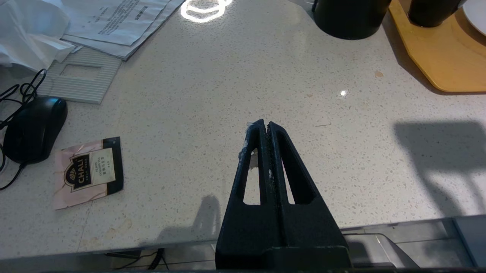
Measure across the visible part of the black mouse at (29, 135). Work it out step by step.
Physical span: about 10.7 cm
Edge pixels: (17, 163), (48, 97)
Span in pixels = sqrt((48 - 17)^2 + (163 - 97)^2) = 73 px
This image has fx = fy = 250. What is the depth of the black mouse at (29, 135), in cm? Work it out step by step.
Distance = focal length * physical span / span in pixels = 250 * 10.7 / 73 = 36.6 cm
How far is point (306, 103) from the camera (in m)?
0.400
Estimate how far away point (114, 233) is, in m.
0.310
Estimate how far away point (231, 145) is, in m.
0.365
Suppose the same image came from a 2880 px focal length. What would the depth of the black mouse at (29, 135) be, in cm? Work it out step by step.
Distance = focal length * physical span / span in pixels = 2880 * 10.7 / 73 = 422.1 cm
